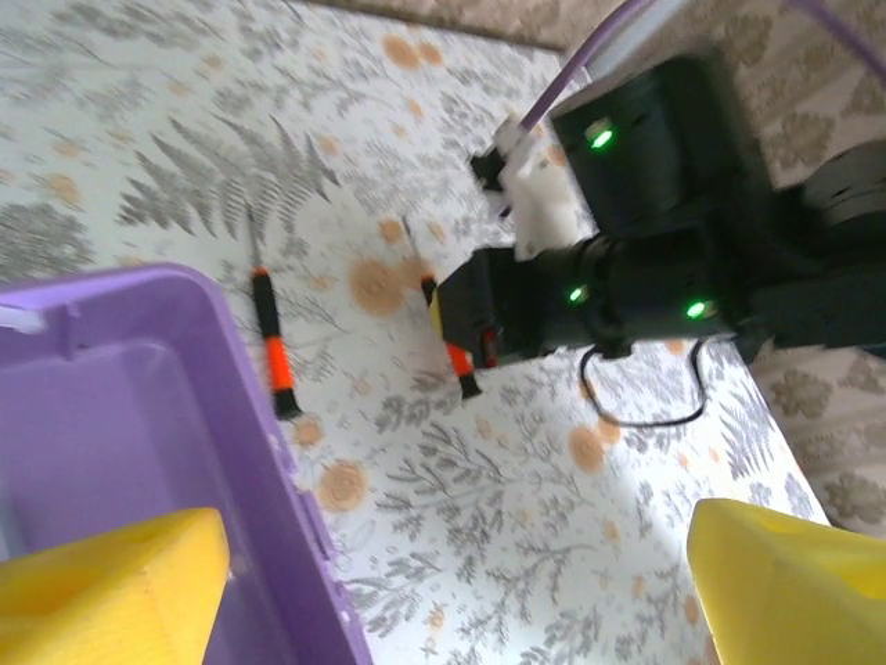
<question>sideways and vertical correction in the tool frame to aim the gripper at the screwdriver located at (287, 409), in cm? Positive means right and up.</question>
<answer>[-9.4, -10.2]</answer>
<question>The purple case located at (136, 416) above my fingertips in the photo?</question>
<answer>yes</answer>
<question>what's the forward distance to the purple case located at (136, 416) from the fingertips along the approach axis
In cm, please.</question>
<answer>15.5</answer>
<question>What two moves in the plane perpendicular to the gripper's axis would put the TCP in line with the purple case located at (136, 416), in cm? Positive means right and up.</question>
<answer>[-16.0, -8.4]</answer>
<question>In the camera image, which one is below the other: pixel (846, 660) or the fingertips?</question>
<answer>pixel (846, 660)</answer>
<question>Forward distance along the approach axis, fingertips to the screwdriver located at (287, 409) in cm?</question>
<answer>18.8</answer>
